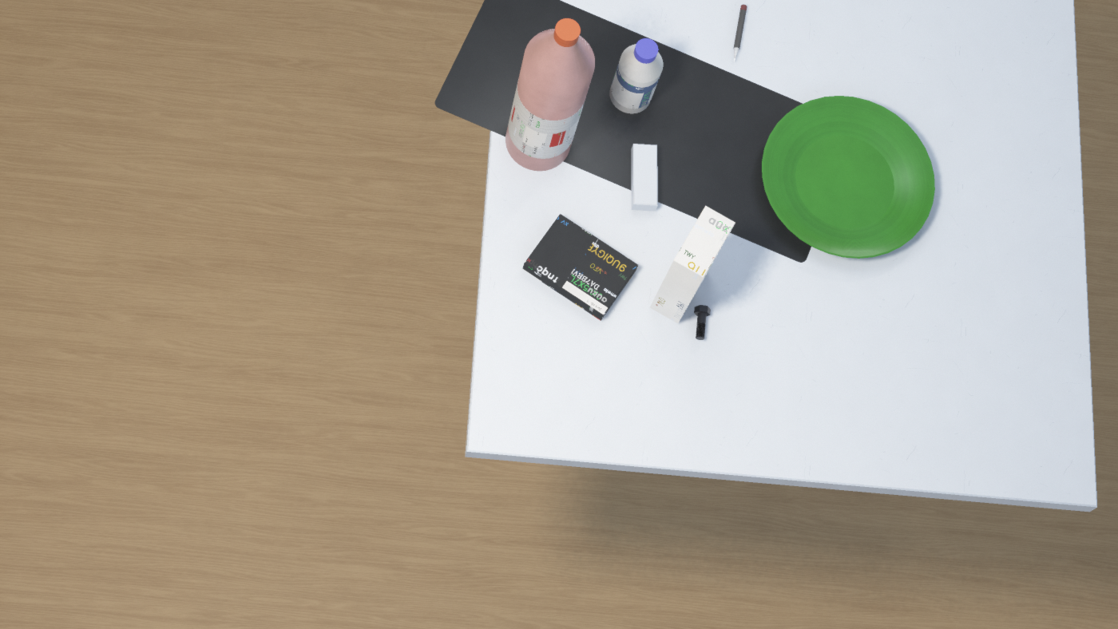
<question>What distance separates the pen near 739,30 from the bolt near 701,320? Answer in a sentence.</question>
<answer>As the crow flies, the pen near 739,30 to the bolt near 701,320 is 0.44 m.</answer>
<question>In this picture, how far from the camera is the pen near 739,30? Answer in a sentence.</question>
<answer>In camera coordinates, the pen near 739,30 has a depth of 2.55 m.</answer>
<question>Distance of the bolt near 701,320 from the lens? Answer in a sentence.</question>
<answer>In camera coordinates, the bolt near 701,320 has a depth of 2.39 m.</answer>
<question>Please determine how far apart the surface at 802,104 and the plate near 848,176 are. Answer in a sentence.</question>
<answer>Measured in 3D, the distance from the surface at 802,104 to the plate near 848,176 is 0.12 m.</answer>
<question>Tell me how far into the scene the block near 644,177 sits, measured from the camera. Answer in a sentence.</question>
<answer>The estimated depth of the block near 644,177 from the camera is 2.44 m.</answer>
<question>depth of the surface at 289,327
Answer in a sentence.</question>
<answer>The picture puts the surface at 289,327 at a depth of 3.27 m.</answer>
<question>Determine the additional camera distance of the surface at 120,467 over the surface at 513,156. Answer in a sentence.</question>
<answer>Seen from the camera, the surface at 120,467 lies further off than the surface at 513,156 by about 0.71 m.</answer>
